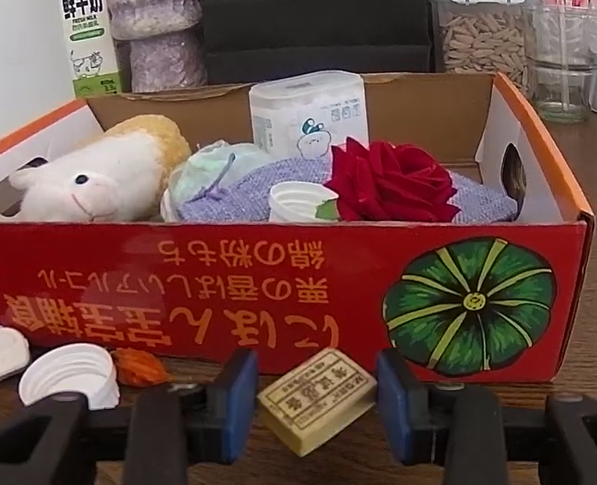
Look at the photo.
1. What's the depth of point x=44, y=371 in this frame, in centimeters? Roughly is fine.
20
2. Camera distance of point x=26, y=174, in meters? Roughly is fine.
0.26
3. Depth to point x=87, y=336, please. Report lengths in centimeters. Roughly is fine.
22
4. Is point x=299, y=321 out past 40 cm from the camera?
No.
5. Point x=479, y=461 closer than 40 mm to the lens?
No.
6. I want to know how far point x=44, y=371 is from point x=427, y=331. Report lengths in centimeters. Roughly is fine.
15
